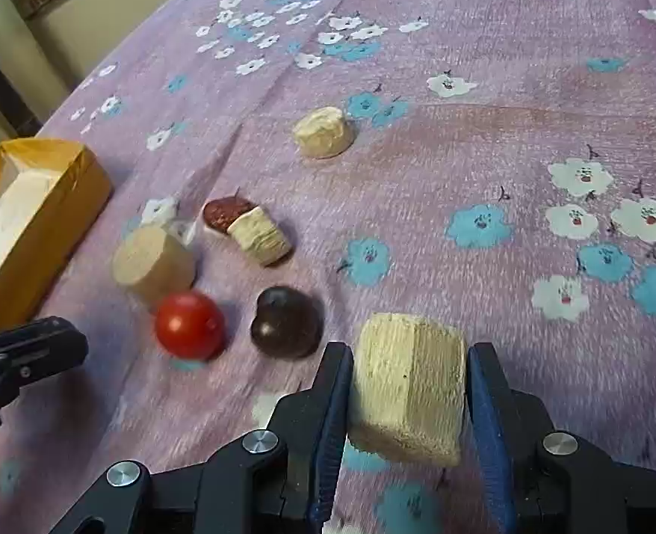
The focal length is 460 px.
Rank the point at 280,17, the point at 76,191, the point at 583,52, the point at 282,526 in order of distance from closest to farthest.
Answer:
the point at 282,526 → the point at 583,52 → the point at 76,191 → the point at 280,17

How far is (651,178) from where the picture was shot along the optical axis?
0.500 feet

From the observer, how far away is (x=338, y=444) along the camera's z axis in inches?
3.63

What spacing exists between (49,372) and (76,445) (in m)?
0.039

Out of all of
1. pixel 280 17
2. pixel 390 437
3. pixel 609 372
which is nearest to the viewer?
pixel 390 437

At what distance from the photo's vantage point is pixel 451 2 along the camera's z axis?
29.2cm

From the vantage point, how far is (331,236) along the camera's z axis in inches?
7.79

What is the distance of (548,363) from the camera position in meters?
0.134

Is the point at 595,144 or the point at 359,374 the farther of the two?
the point at 595,144

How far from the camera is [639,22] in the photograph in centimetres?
20.9

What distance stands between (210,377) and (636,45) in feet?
0.930

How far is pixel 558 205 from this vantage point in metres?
0.164

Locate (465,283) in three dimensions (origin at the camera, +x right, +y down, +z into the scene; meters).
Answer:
(0.050, 0.006, 0.162)

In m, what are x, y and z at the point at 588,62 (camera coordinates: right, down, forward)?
(0.138, -0.111, 0.201)

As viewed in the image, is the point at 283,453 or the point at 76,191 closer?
the point at 283,453

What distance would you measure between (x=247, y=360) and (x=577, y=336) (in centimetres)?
12.3

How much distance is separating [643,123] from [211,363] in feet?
0.724

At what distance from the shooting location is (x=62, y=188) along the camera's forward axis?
27.0cm

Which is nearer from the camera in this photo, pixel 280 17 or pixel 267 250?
pixel 267 250

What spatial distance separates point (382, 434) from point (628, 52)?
0.242 meters

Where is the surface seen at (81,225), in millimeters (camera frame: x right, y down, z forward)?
(-174, -26, 288)

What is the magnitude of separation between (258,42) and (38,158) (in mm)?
235

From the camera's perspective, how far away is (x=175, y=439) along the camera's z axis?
0.170 m
